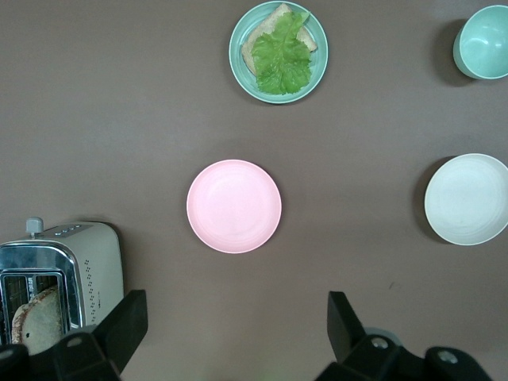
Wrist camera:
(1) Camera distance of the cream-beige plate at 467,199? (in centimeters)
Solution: 65.5 centimeters
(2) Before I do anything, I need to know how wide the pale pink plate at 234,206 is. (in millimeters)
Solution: 201 millimeters
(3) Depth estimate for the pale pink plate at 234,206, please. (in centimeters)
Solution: 66.7 centimeters
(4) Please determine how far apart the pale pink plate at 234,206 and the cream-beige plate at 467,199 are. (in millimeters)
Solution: 502 millimeters
